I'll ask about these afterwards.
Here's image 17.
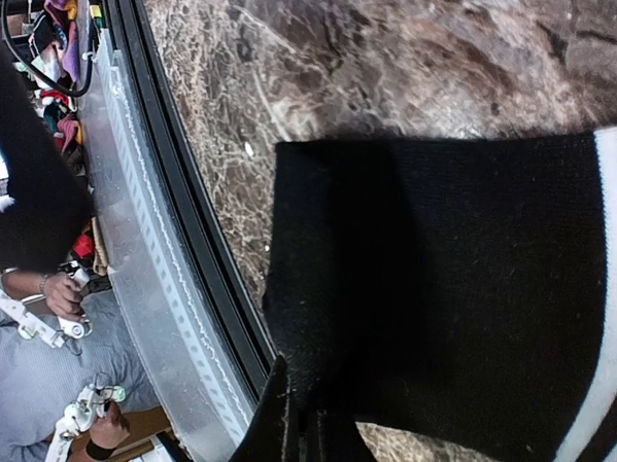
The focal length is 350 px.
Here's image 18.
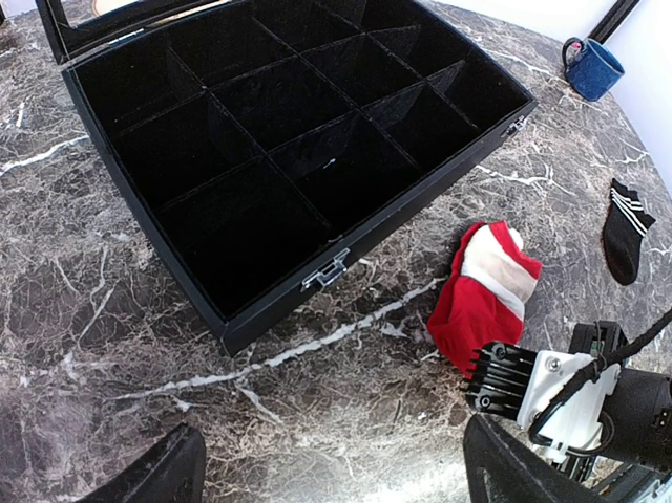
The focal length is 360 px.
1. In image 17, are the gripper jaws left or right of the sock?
left
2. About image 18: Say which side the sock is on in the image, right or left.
right
